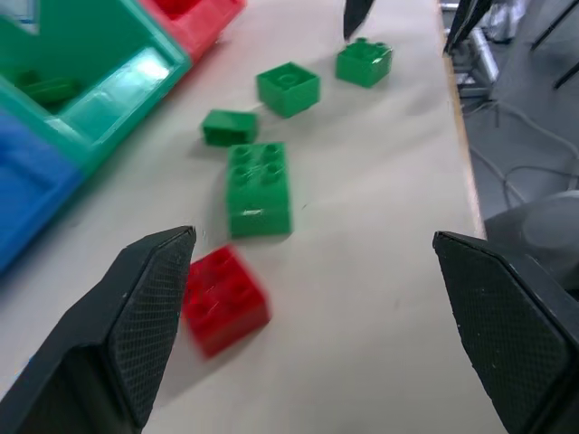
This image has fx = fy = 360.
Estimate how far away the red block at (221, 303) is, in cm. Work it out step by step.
True size ≈ 3.5 cm
Edges: (196, 261), (242, 337)
Size in the image = √((242 − 196)² + (337 − 261)²) = 89 px
Depth = focal length × true size ÷ size in the image = 360 × 3.5 ÷ 89 = 14.2 cm
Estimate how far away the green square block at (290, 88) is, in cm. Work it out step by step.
True size ≈ 4.3 cm
Edges: (262, 100), (319, 77)
Size in the image = √((319 − 262)² + (100 − 77)²) = 61 px
Depth = focal length × true size ÷ size in the image = 360 × 4.3 ÷ 61 = 25.4 cm
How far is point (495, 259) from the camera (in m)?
0.08
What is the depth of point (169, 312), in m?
0.08
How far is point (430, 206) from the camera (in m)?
0.18
